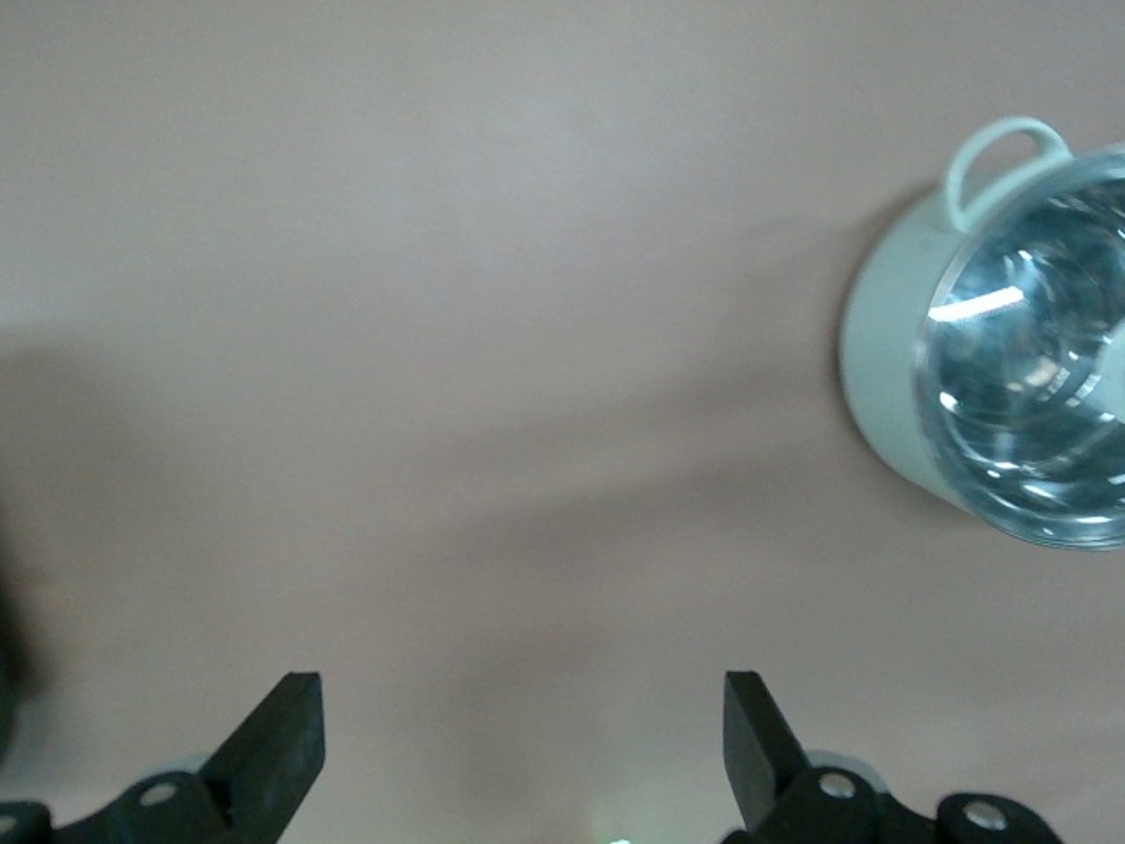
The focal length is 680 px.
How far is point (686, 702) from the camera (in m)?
0.601
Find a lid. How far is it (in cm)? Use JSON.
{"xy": [1022, 356], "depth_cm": 49.7}
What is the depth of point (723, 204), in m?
0.503
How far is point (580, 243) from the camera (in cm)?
51.0
